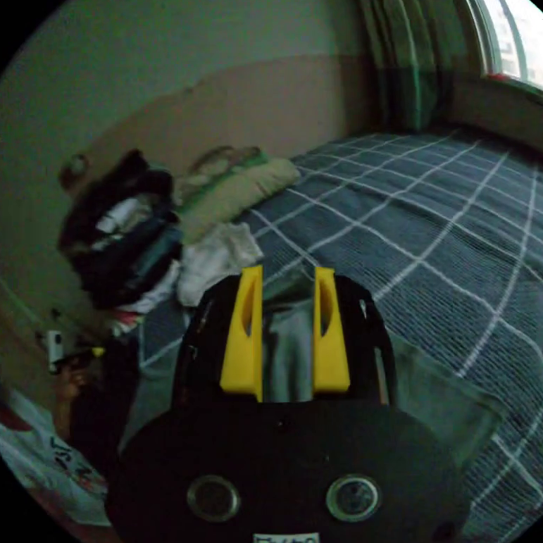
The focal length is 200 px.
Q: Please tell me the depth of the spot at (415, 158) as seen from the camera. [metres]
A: 0.573 m
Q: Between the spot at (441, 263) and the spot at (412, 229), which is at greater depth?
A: the spot at (412, 229)
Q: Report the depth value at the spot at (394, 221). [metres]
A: 0.406 m
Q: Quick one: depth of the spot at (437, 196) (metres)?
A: 0.411 m
